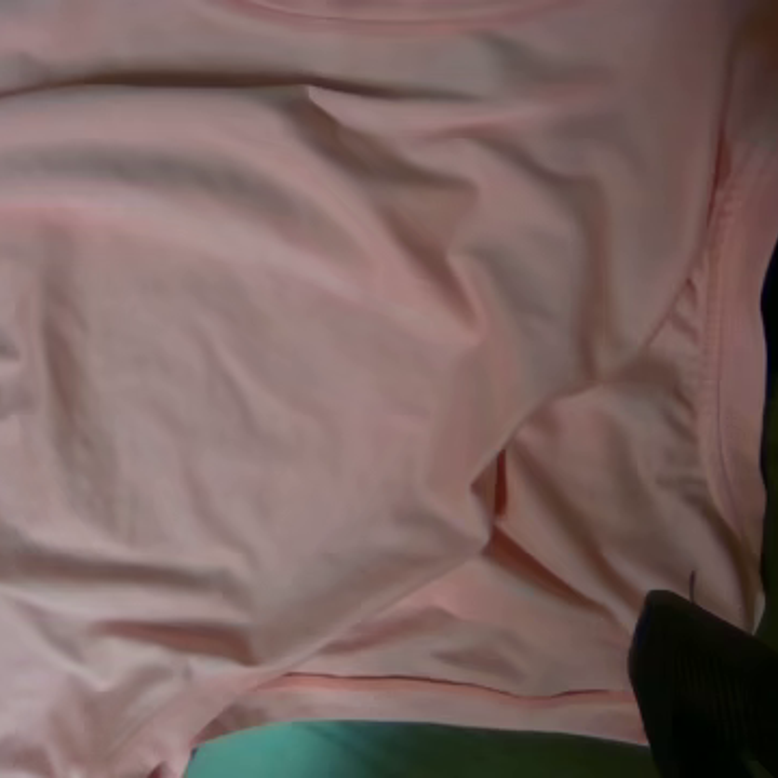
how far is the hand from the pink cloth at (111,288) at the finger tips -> About 24.2 cm straight-line.
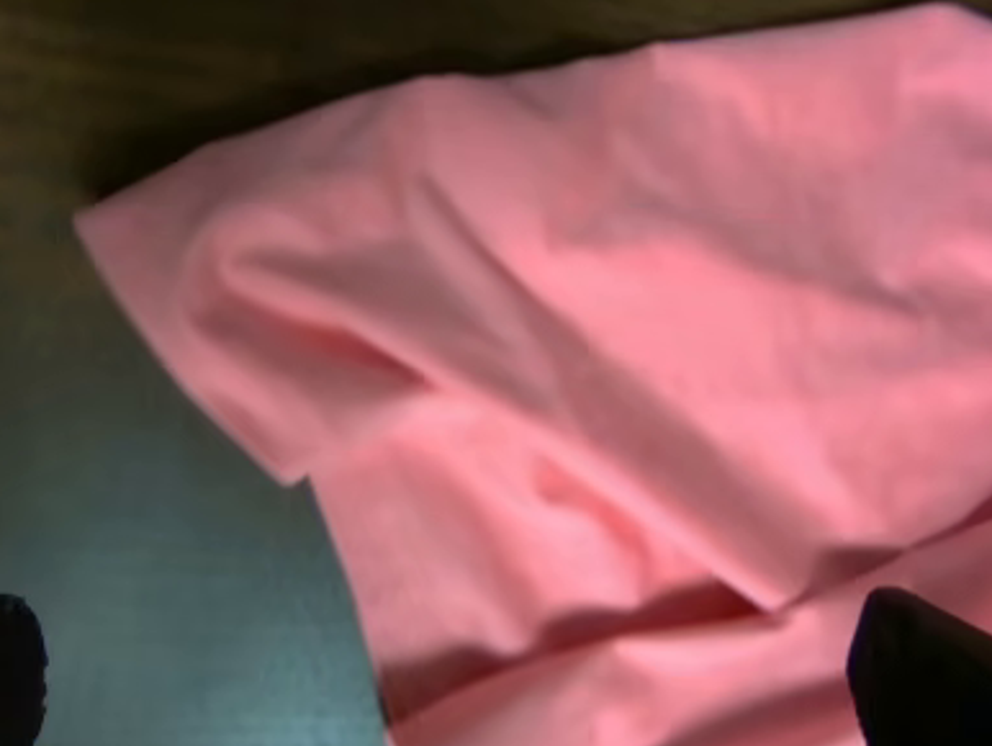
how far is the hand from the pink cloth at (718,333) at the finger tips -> About 19.5 cm straight-line.
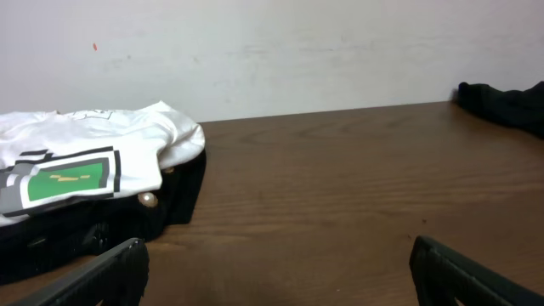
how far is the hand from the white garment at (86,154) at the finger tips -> About 31.3 cm straight-line.
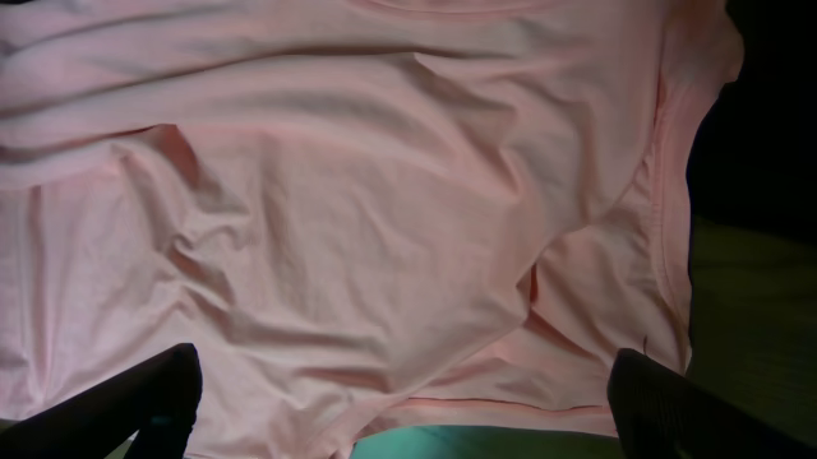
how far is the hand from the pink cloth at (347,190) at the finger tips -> About 22.4 cm straight-line.
